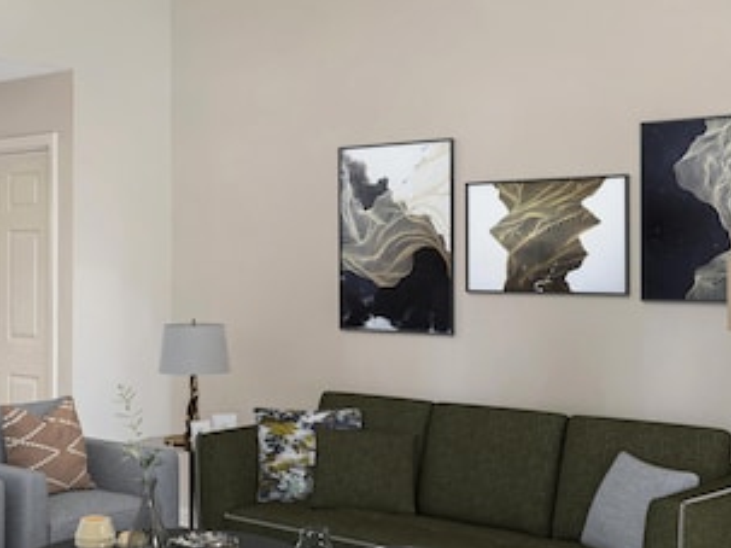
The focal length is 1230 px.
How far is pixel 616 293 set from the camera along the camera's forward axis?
4993 millimetres

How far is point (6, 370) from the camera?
6.61m

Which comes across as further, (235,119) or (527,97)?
(235,119)

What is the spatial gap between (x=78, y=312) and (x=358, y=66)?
74.8 inches

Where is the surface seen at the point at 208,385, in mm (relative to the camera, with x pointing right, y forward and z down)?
(-830, 6497, 582)

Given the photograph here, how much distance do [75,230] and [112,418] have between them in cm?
101

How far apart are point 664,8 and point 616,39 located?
0.23 m

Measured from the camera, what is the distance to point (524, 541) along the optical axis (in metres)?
4.68

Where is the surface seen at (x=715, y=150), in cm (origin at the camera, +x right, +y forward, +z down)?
(132, 470, -47)

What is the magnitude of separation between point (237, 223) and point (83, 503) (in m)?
1.81

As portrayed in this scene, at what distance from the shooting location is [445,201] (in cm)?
553

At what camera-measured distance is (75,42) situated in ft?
19.9

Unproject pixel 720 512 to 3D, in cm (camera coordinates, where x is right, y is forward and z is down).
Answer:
(115, 413, 77)

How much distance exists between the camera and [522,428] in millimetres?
5032

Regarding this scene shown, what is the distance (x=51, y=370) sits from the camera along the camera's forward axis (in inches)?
249

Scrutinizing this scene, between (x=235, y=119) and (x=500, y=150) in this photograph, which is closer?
(x=500, y=150)

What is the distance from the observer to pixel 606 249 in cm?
501

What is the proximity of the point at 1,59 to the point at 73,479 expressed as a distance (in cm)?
203

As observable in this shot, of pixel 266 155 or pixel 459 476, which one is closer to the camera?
pixel 459 476

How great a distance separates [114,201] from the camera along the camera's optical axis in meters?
6.33

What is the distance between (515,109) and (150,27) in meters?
2.22
